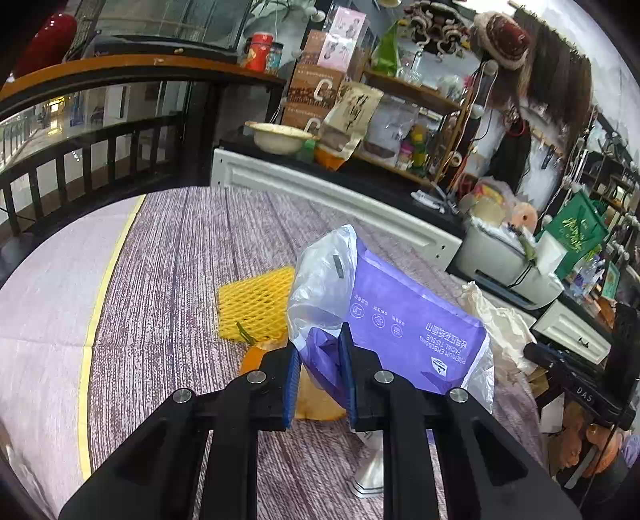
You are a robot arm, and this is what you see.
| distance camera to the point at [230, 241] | 32.3 centimeters. |
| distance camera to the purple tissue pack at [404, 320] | 15.5 centimeters. |
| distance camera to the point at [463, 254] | 59.7 centimeters. |
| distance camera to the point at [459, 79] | 48.2 centimeters. |
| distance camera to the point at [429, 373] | 14.1 centimeters. |
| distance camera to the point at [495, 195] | 61.9 centimeters. |
